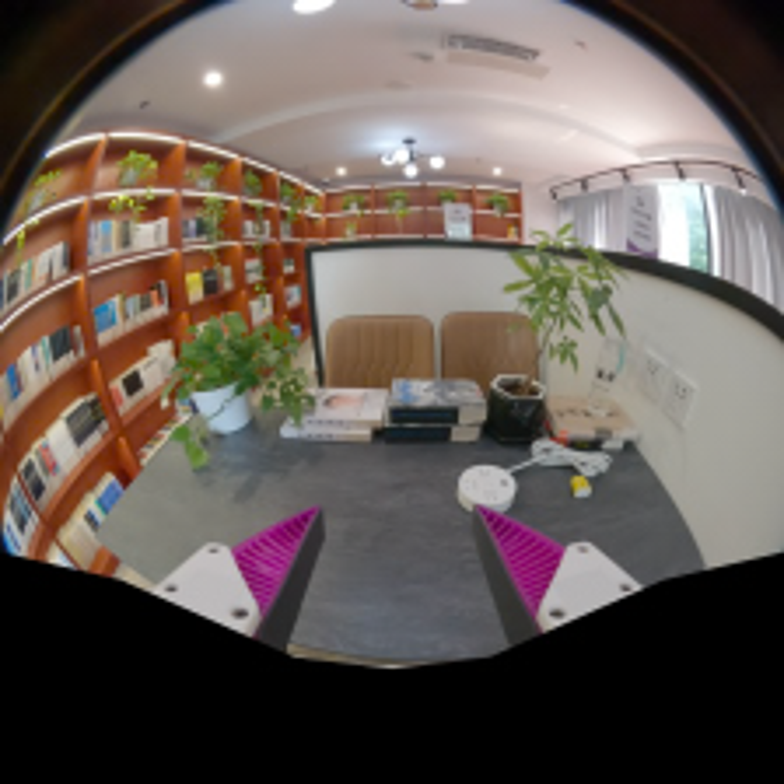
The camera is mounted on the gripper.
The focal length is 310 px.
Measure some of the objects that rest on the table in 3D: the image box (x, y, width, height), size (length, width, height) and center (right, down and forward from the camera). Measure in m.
white round power strip: [458, 466, 60, 45], [0.098, 0.088, 0.031], [0.161, 0.170, 0.484] m

